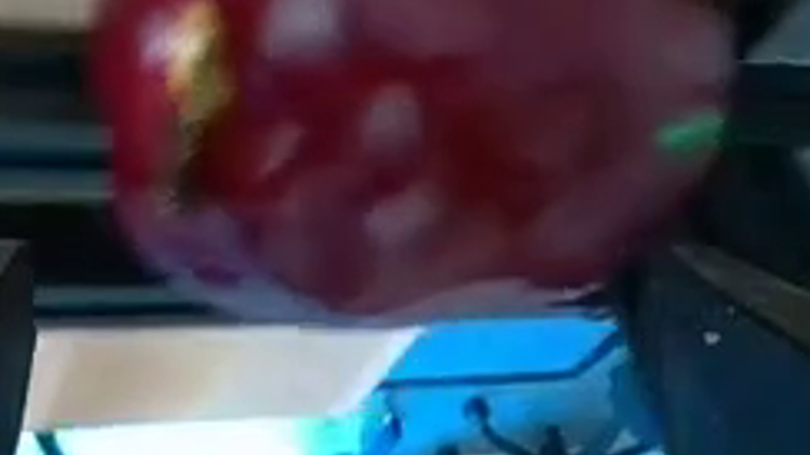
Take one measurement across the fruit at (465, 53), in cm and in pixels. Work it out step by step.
True size: about 8.7 cm
Edge pixels: (91, 53), (731, 53)
Size in pixels = 731 - 91 = 640 px
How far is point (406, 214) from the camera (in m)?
0.129
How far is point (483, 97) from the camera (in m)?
0.126
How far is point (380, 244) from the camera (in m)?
0.130
